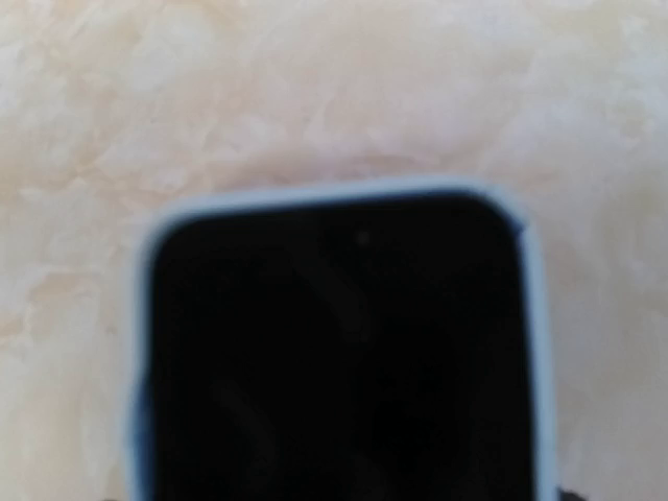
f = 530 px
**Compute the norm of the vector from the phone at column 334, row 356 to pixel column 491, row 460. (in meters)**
0.037

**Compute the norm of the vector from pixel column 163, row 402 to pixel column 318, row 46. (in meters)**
0.091

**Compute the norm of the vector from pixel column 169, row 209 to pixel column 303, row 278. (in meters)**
0.037

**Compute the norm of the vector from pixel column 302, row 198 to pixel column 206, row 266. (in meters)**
0.026

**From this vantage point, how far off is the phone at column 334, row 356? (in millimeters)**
104

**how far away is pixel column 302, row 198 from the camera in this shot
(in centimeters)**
11.7

